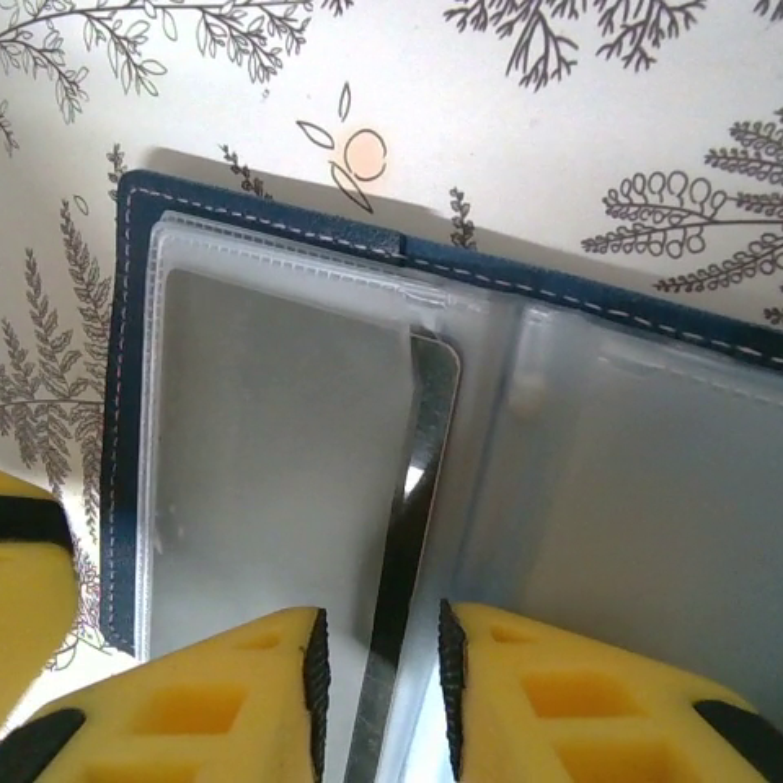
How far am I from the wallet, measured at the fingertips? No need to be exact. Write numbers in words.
Three centimetres.
